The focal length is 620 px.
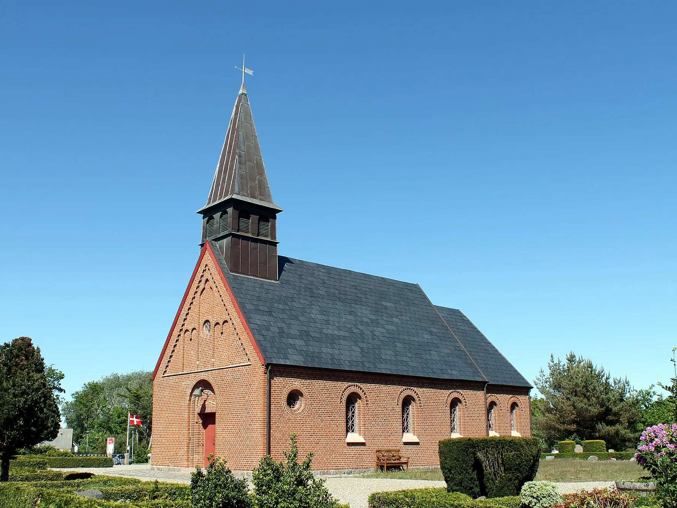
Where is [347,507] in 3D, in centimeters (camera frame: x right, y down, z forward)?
(18, 525, 1285)

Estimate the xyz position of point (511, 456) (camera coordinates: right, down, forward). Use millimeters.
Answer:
(4540, 5309, 16274)

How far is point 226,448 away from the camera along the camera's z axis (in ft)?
83.6

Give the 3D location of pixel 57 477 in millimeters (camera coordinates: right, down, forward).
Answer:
(-10530, 8383, 23268)

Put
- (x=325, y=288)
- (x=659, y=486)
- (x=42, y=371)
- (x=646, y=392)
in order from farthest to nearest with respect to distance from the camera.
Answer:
(x=325, y=288)
(x=42, y=371)
(x=646, y=392)
(x=659, y=486)

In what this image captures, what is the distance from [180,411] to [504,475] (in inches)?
672

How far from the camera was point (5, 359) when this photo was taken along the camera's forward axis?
23.7 metres

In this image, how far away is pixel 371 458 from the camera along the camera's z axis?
2705cm

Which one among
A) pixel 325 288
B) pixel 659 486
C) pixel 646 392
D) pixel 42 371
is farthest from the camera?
pixel 325 288

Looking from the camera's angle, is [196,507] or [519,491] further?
[519,491]

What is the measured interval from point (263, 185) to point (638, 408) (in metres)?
33.7

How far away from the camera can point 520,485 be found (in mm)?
16335

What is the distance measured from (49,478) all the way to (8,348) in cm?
518

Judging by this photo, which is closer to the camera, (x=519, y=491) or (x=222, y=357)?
(x=519, y=491)

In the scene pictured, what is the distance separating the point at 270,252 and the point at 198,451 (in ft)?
31.3

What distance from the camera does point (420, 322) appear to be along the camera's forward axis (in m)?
33.9

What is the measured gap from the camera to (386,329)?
31129 mm

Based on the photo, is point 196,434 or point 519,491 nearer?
point 519,491

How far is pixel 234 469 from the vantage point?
81.6 feet

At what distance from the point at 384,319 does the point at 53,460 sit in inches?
907

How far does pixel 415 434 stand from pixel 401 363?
3343 mm

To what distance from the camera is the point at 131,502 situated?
15.3 m

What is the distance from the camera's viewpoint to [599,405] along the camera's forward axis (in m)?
45.2
